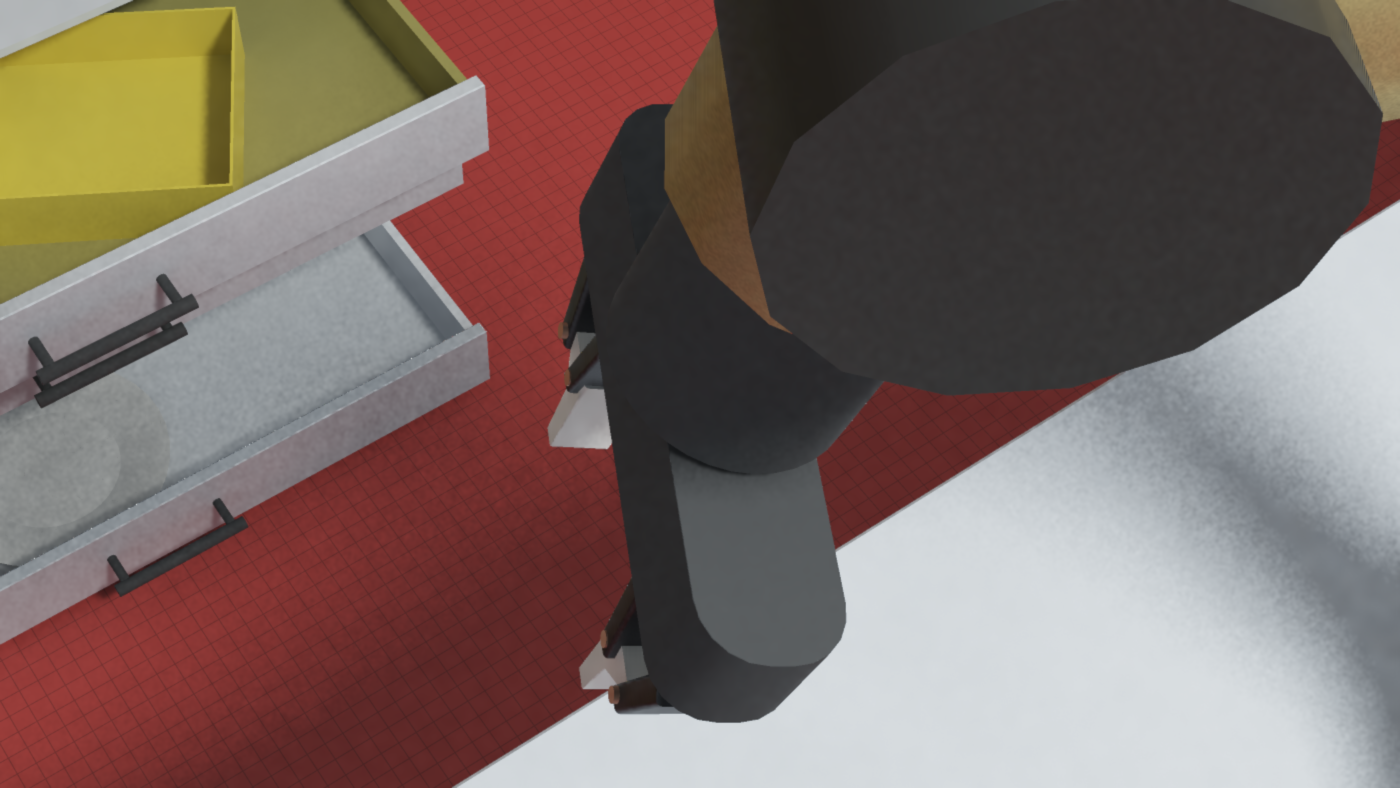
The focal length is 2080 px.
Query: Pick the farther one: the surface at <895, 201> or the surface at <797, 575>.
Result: the surface at <797, 575>
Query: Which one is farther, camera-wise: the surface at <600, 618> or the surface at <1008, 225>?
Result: the surface at <600, 618>
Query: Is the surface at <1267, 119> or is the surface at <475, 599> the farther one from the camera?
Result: the surface at <475, 599>
